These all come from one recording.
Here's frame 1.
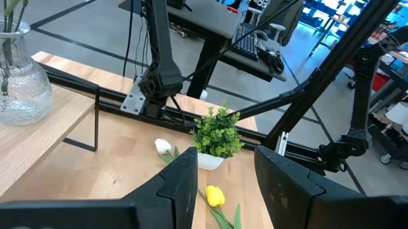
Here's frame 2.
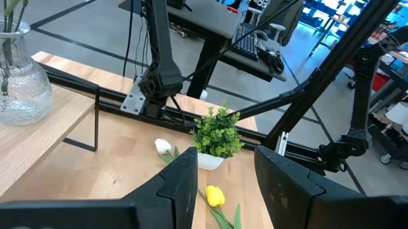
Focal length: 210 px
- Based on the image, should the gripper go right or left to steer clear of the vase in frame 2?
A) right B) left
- A
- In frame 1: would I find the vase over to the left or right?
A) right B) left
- B
